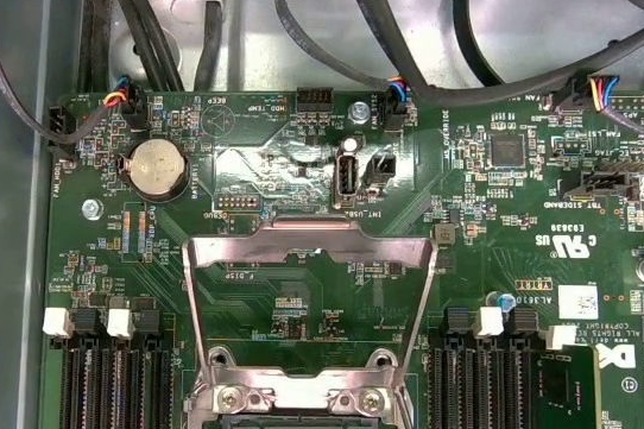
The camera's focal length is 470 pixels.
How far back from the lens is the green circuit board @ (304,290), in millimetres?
163 millimetres
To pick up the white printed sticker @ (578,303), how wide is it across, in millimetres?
13 millimetres
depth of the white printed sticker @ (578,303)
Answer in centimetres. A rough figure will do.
16 centimetres
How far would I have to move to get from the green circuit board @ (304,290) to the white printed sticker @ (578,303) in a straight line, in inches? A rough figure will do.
4 inches
